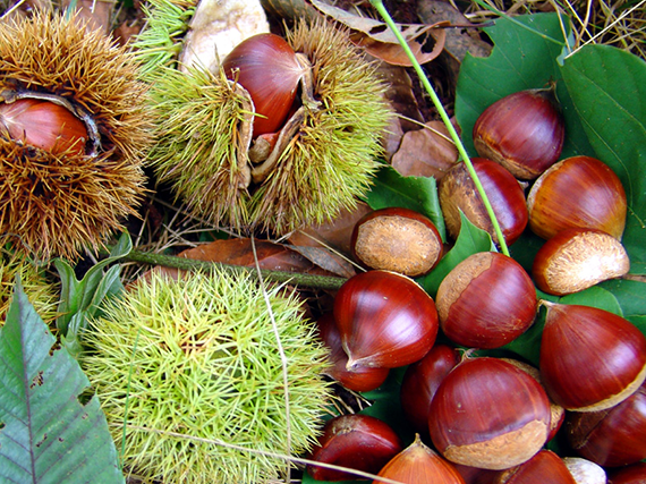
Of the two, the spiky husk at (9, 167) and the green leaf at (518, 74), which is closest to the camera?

spiky husk

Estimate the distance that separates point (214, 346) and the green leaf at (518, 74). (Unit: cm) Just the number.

14.2

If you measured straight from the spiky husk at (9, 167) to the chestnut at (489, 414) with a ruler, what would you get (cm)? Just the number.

13.6

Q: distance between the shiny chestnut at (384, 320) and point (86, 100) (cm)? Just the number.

9.8

